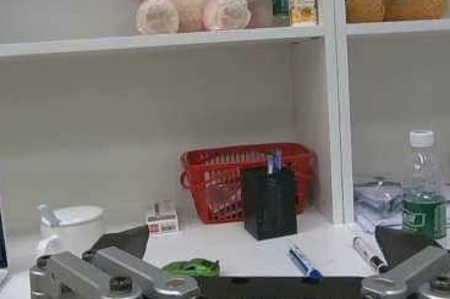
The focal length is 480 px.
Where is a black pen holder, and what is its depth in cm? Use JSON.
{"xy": [268, 194], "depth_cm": 78.4}
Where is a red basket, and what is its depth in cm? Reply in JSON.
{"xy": [212, 170], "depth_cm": 85.6}
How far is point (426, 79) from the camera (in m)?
1.086
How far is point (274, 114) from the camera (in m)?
1.050
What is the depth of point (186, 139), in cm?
102.9
